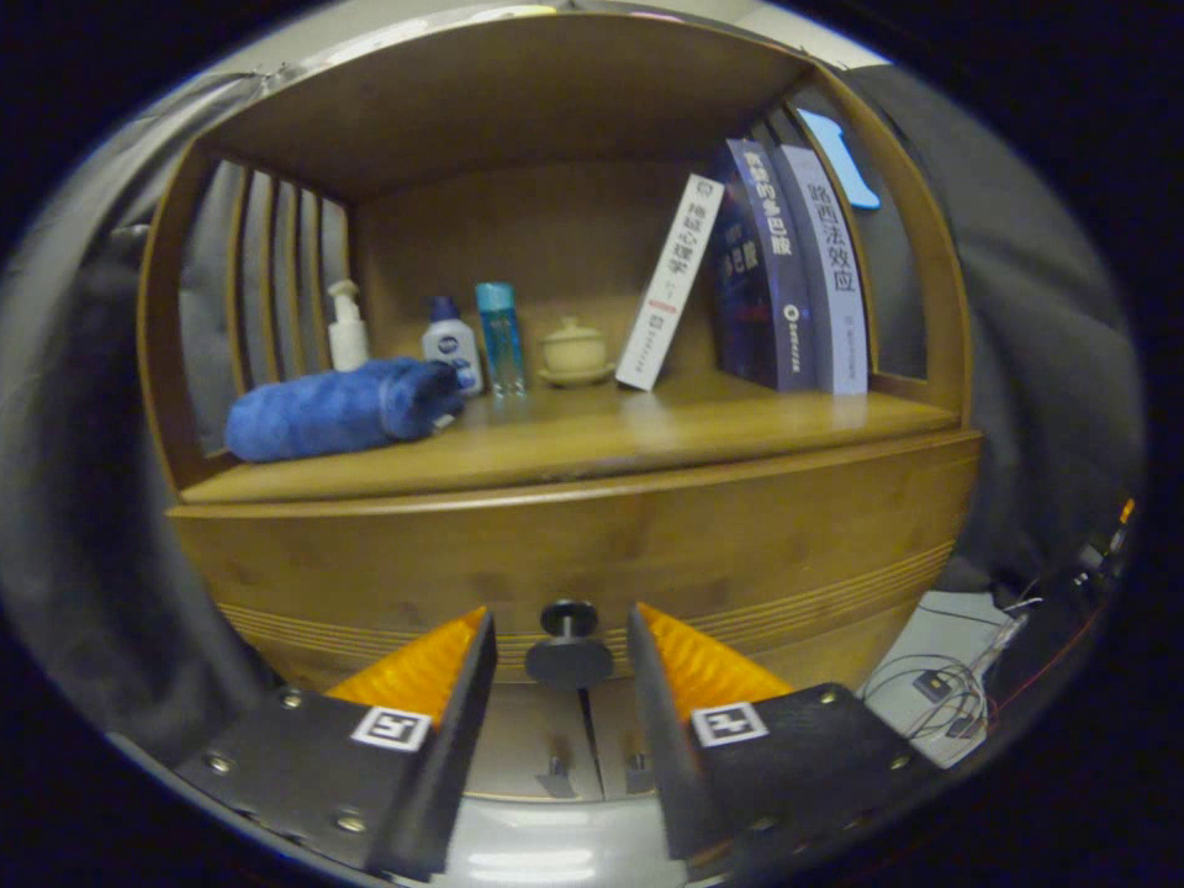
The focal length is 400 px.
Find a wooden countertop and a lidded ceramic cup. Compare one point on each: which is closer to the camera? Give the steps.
Wooden countertop: pixel (630, 438), depth ~ 20.2 cm
Lidded ceramic cup: pixel (575, 350), depth ~ 38.8 cm
Compare the depths: 20.2 < 38.8
Answer: wooden countertop
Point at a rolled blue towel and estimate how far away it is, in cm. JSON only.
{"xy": [339, 410], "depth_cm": 22.8}
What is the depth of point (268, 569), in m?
0.183
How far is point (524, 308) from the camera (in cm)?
47.0
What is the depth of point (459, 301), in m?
0.465
